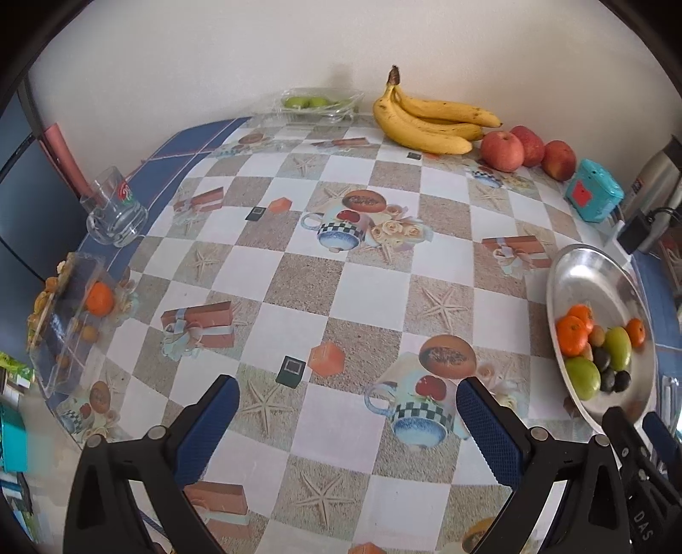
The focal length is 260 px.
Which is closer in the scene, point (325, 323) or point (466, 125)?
point (325, 323)

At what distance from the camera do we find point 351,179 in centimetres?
32.0

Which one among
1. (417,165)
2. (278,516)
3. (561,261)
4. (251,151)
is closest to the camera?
(278,516)

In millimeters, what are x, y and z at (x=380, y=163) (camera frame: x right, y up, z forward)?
(49, 193, 334)

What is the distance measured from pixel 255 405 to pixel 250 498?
0.084 m

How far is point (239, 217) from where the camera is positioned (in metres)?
0.302

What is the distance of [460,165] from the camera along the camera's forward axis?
332mm

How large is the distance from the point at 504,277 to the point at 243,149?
0.448m

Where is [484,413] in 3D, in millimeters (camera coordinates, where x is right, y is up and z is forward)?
(51, -42, 81)

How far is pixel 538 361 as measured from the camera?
0.652 ft

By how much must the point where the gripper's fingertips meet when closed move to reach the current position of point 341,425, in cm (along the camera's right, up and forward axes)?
(-0.3, -6.3, 5.8)

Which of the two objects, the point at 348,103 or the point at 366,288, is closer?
the point at 366,288

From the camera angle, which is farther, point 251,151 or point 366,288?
point 251,151

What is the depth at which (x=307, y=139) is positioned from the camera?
0.385 metres

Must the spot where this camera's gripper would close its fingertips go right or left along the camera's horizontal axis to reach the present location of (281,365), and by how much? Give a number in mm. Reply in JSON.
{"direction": "left", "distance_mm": 55}

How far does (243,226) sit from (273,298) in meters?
0.115

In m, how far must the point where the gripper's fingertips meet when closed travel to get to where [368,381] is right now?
0.082

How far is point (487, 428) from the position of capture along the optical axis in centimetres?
7.7

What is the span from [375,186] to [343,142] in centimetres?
13.6

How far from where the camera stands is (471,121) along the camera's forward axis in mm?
328

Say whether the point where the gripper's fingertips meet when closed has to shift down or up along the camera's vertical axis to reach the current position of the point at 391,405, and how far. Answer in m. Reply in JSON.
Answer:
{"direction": "down", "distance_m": 0.048}

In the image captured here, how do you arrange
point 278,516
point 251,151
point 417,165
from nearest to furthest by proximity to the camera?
point 278,516 → point 417,165 → point 251,151

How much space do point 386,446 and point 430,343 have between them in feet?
0.310

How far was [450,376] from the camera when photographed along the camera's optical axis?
0.202 m

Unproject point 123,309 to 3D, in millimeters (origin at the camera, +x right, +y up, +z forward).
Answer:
(-289, -12, 250)

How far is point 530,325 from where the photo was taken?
0.217 m

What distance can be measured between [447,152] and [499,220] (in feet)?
0.464
